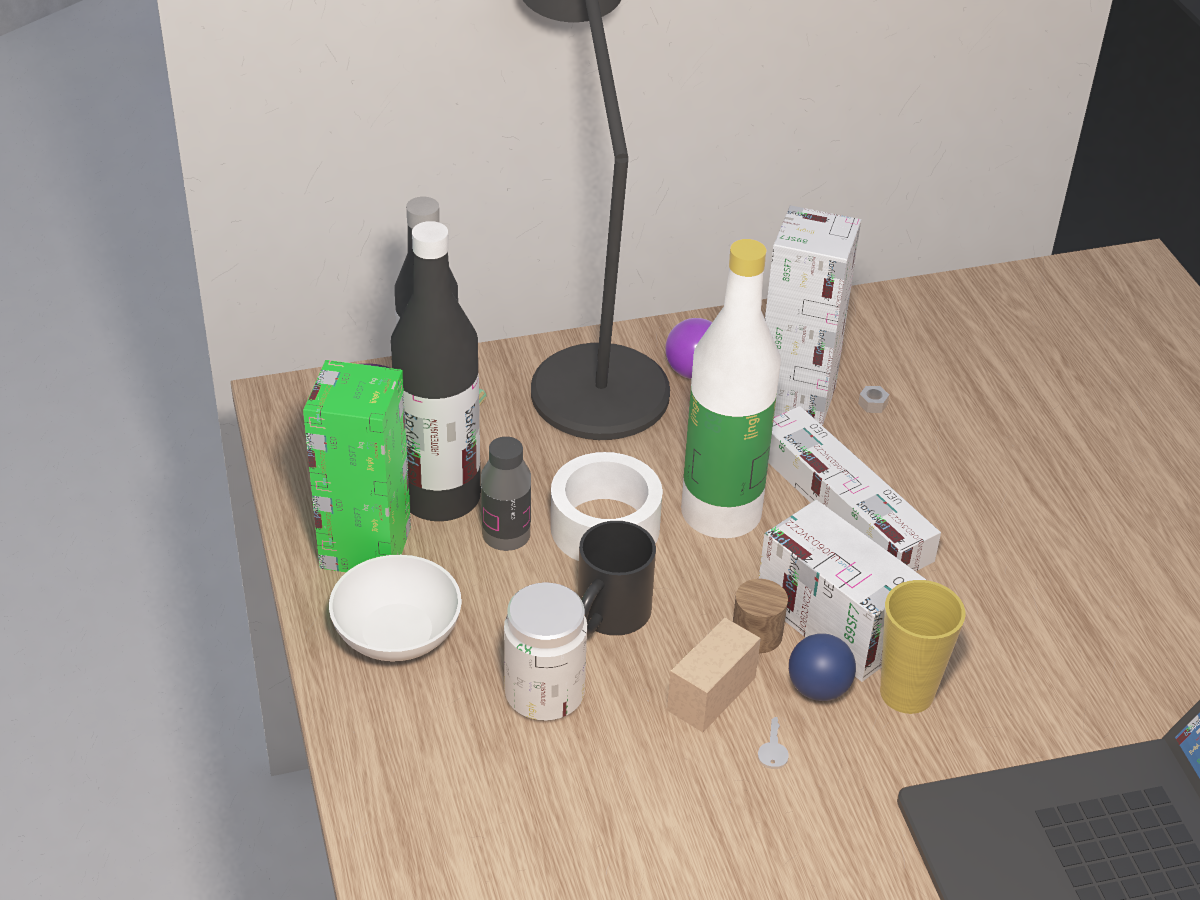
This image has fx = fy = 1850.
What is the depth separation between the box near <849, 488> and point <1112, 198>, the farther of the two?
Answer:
3.8 feet
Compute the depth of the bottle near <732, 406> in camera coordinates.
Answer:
5.2 feet
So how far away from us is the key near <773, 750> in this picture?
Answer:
5.0 feet
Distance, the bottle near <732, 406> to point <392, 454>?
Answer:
1.0 feet
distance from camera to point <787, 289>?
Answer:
5.7 feet
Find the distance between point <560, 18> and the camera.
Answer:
5.9 feet
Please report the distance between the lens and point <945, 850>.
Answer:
4.7 feet
